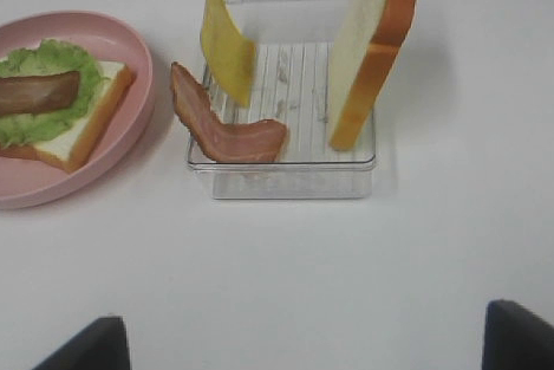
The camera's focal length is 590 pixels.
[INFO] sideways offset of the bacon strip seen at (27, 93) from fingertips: 21.2 centimetres to the left
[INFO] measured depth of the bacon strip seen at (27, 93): 48.7 centimetres
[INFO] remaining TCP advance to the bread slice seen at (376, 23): 28.7 centimetres
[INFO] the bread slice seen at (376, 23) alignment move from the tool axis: 5.6 centimetres to the right, then 4.0 centimetres up
